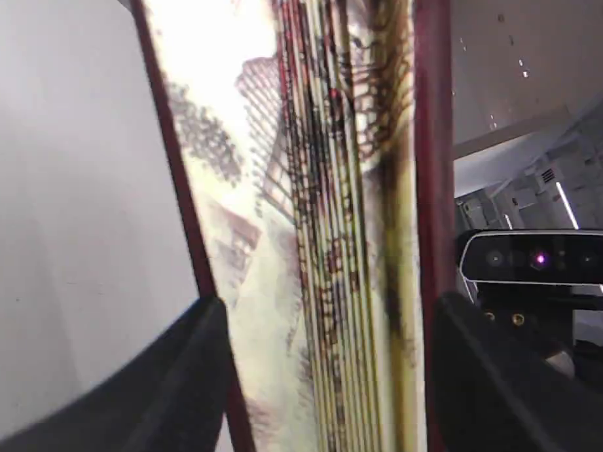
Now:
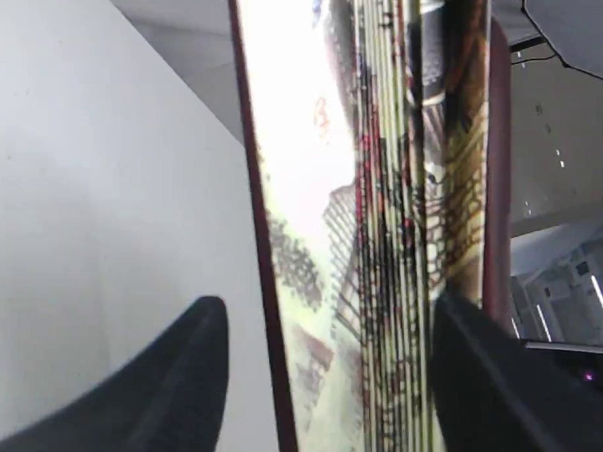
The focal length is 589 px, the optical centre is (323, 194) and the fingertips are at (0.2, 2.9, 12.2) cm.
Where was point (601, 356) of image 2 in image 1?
[556, 237]
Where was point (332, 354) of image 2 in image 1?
[259, 232]
